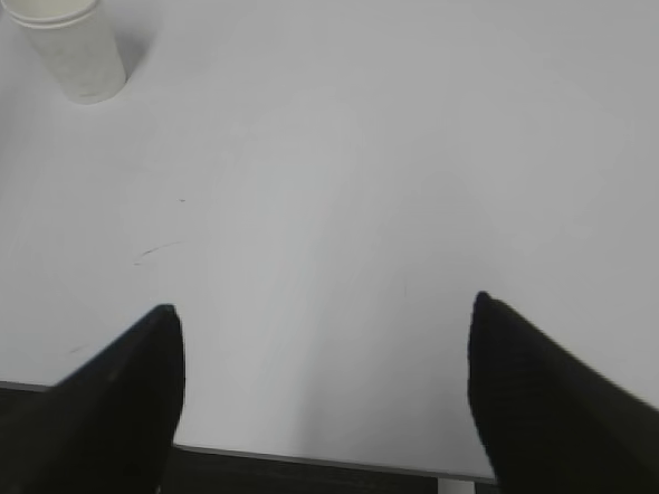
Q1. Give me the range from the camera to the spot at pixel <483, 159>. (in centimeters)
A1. 42.1 cm

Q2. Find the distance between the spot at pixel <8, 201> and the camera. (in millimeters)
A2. 404 mm

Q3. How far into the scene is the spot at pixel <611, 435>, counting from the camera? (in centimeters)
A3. 7.2 cm

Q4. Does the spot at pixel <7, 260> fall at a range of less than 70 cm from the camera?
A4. yes

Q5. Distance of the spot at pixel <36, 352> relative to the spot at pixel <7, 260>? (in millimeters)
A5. 75 mm

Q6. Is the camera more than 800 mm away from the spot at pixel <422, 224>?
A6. no

